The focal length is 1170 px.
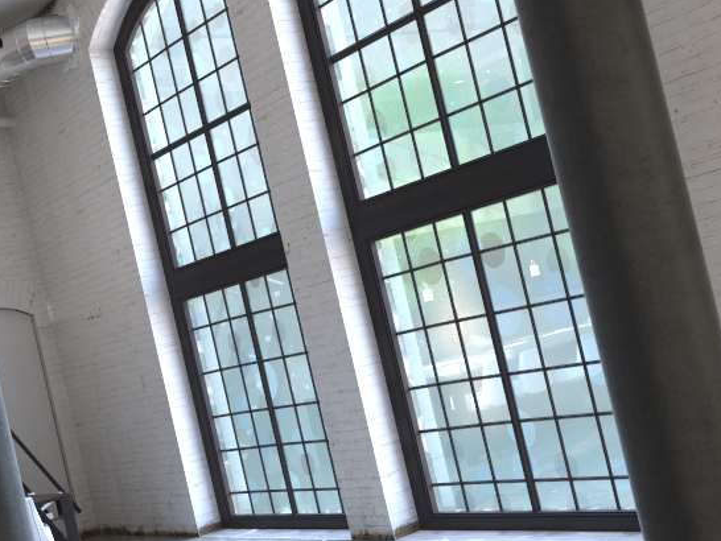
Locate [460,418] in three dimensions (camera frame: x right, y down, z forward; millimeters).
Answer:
(715, 1063, 8363)

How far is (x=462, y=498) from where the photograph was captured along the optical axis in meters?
8.48

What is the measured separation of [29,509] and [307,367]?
2467mm

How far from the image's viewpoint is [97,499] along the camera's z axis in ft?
41.9

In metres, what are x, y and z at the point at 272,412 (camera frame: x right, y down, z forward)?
(-0.77, 1.24, 10.28)

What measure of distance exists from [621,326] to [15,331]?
935 cm

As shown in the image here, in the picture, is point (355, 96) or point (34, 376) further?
point (34, 376)

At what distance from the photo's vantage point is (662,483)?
4.77 m

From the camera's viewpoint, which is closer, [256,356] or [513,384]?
[513,384]

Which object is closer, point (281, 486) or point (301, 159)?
point (301, 159)

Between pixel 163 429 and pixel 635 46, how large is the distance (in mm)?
7573

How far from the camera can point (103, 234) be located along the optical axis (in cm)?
1163

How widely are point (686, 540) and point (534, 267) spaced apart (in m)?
3.04

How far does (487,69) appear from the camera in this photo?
24.9 feet

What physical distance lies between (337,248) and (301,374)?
4.96 ft

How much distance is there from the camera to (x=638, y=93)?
4.78 metres

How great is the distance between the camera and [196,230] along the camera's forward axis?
1085 centimetres

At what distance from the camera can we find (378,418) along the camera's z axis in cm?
876

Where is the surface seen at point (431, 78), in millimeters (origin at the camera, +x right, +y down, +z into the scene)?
(484, -1313, 7987)

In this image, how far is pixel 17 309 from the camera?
12796 mm

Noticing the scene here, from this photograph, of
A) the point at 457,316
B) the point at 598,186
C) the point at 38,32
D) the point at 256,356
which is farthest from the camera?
the point at 38,32

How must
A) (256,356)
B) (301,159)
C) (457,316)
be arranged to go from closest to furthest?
(457,316), (301,159), (256,356)

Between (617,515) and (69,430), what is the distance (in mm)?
7408
